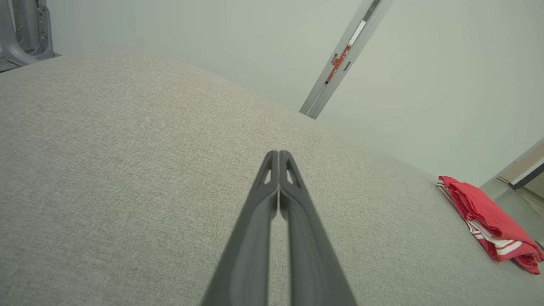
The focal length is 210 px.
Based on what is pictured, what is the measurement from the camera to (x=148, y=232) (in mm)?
177

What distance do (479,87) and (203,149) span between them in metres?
1.02

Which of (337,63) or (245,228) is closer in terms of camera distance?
(245,228)

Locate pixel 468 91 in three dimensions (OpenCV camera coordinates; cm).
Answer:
(74.7, -20.5, 75.7)

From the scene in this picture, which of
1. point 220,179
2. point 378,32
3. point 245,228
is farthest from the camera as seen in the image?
point 378,32

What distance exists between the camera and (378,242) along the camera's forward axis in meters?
0.28

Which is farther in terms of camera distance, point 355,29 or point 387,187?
point 355,29

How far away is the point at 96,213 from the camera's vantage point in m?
0.17

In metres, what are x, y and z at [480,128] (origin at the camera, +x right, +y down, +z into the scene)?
(0.878, -0.073, 0.836)

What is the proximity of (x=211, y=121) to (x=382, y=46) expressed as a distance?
0.67 metres

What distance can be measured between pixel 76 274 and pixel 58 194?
7.0 cm

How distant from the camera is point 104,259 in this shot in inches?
6.01

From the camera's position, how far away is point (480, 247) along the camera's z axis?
388 millimetres

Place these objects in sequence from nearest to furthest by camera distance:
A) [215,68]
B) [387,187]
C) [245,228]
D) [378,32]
[245,228]
[387,187]
[378,32]
[215,68]

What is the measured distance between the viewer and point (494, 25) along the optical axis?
632 mm

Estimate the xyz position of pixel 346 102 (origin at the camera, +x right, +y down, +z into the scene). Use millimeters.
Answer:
(296, -170, 816)

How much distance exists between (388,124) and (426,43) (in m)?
0.31

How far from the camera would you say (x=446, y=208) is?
1.481 feet

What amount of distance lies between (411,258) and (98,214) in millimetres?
370

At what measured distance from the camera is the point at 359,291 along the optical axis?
21.8 centimetres

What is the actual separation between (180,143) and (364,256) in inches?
10.51

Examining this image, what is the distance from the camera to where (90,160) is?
0.20m

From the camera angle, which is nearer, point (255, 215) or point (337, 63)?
point (255, 215)
